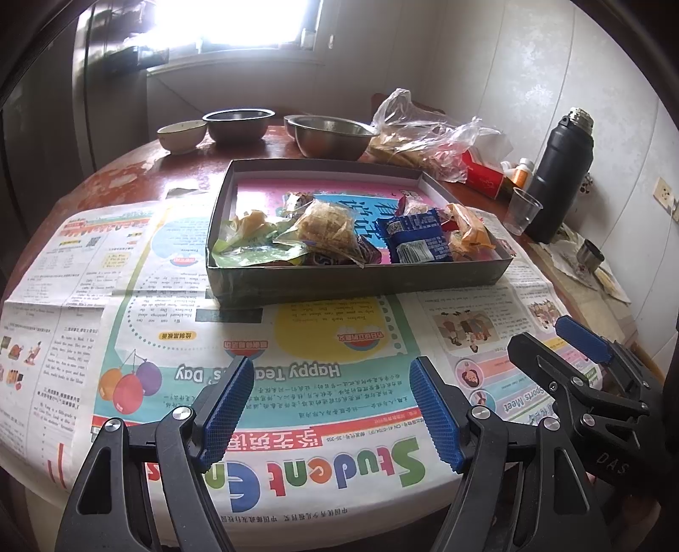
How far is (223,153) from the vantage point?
0.433 metres

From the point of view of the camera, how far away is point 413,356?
18.8 centimetres

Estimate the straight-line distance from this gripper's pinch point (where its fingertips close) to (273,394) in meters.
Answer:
0.052

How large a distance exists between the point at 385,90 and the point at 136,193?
4.606 feet

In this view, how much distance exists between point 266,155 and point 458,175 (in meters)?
0.393

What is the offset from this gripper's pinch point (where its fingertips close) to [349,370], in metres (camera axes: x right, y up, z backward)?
(0.010, -0.019, -0.042)

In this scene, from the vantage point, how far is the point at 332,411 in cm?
15.0

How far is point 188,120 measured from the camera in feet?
3.194

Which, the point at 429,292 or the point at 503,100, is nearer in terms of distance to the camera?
the point at 429,292

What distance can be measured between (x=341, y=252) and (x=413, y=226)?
0.276 ft

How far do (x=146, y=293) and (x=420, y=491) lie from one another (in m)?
0.252

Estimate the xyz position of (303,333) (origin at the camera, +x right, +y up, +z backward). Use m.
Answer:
(-0.022, -0.031, -0.187)

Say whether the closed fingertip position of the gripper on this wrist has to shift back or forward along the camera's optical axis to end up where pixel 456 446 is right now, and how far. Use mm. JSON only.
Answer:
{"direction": "back", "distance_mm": 69}

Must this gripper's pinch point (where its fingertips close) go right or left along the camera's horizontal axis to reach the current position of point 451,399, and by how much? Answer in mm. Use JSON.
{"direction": "right", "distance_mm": 41}

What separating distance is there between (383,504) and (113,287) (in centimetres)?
27.2

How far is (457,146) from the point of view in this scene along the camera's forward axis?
37.8cm

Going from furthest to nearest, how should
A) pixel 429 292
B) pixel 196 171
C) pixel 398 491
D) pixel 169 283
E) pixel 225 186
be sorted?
pixel 196 171, pixel 225 186, pixel 429 292, pixel 169 283, pixel 398 491

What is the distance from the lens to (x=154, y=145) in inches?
18.59

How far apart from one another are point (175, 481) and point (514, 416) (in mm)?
225

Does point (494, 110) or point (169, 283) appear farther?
point (494, 110)

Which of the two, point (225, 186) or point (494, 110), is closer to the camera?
point (225, 186)

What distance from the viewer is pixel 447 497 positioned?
0.115m

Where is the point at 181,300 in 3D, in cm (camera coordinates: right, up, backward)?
(-12.3, -0.8, -18.5)

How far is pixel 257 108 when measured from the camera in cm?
105.7

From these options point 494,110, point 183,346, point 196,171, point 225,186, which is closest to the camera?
point 183,346

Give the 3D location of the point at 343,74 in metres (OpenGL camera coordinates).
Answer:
(0.046, 1.125, -1.020)

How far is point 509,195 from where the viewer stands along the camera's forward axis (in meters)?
0.515
